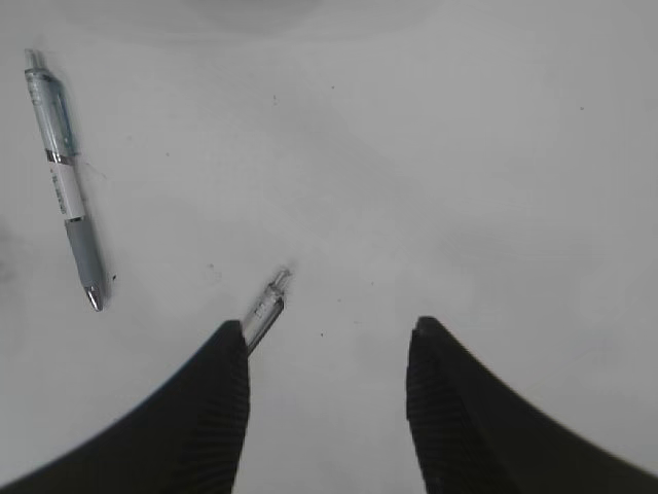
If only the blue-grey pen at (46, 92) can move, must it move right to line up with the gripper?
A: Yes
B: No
A: Yes
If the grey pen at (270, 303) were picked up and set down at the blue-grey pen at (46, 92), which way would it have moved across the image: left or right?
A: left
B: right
A: left
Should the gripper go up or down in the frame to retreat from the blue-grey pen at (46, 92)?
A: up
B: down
B: down
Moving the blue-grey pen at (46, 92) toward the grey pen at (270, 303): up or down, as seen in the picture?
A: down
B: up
A: down
